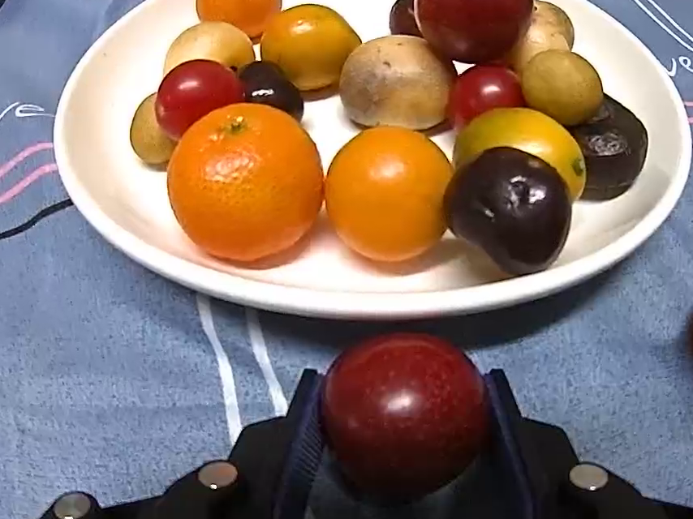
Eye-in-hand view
To grasp the dark red plum, what opening width is needed (mm)? Roughly is fine. Number only.
34
How far back from the lens is the dark red plum (mm)? Roughly is fine. Number only.
90
